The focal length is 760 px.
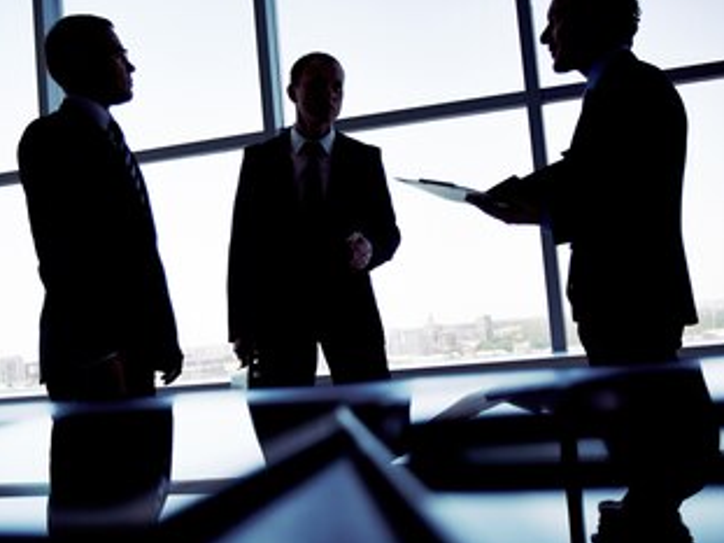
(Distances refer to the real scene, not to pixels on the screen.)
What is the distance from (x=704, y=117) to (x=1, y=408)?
403 centimetres

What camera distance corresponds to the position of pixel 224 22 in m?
4.77

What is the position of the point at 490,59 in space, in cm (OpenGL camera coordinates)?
(73, 120, -435)

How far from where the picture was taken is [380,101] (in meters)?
4.46

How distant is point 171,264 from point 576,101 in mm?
2597

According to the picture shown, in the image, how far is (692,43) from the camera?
13.6ft

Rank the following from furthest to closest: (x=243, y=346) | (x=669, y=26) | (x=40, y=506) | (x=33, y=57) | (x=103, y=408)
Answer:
(x=33, y=57) → (x=669, y=26) → (x=243, y=346) → (x=103, y=408) → (x=40, y=506)

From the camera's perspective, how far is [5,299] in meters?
5.20

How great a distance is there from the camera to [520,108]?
431 cm

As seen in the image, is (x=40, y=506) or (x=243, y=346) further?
(x=243, y=346)

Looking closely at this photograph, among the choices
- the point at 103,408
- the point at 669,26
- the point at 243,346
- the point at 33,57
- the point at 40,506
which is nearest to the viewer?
the point at 40,506

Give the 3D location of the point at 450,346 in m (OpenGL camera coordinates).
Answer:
(0.53, -0.45, -4.57)

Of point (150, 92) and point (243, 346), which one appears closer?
point (243, 346)

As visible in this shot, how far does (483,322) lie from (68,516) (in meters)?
4.27

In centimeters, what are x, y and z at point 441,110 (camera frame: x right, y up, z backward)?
(45, 92, -437)

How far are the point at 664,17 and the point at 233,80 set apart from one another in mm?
2505

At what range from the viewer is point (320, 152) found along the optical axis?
228 centimetres

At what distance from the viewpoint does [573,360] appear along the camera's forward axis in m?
3.99

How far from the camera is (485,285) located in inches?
172

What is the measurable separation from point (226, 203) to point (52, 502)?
4663 millimetres

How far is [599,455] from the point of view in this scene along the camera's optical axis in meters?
0.28

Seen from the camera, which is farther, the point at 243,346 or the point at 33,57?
the point at 33,57

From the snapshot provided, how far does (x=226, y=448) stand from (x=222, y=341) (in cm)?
452
